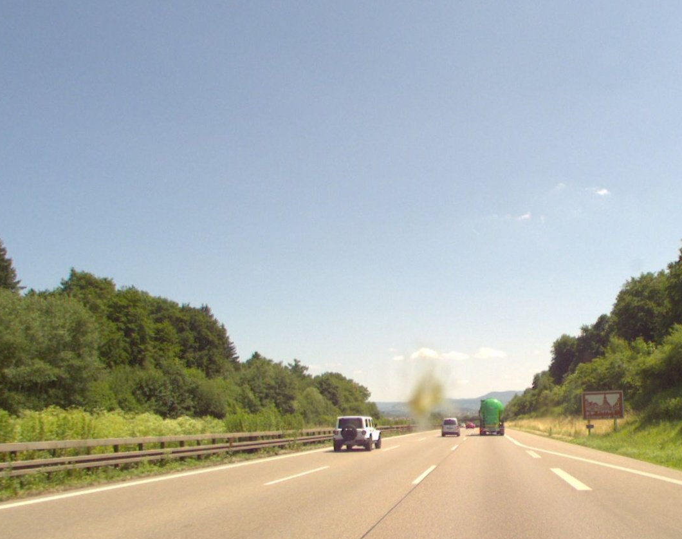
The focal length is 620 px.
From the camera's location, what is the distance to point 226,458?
24461mm

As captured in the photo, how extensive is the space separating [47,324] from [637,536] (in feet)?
201

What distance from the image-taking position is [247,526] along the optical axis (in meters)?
9.21

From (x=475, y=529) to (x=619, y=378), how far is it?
50.9m

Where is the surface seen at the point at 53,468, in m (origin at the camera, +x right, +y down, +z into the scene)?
(-6.81, 4.81, 15.87)

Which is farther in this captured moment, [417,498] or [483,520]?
[417,498]

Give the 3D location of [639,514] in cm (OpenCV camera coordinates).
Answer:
(457, 363, 846)

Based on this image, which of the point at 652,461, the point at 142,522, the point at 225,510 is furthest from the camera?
the point at 652,461

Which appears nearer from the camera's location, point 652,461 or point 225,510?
point 225,510

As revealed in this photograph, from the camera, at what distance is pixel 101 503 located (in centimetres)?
1275

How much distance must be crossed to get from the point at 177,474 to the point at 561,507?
43.8ft

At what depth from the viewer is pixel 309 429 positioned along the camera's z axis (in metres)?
41.8

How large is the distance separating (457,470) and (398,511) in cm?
896

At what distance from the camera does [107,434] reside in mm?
19683

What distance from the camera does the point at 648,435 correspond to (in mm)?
32689

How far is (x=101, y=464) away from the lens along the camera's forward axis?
17.7m

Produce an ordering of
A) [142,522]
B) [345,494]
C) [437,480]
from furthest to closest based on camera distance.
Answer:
[437,480]
[345,494]
[142,522]

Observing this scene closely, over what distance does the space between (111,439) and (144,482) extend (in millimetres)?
3368

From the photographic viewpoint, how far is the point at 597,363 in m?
71.5

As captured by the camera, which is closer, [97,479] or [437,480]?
[437,480]

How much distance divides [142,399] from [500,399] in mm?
44790

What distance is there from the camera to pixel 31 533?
9.43 metres

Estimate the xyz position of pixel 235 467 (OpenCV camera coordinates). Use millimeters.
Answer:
(-3729, 7014, 22502)
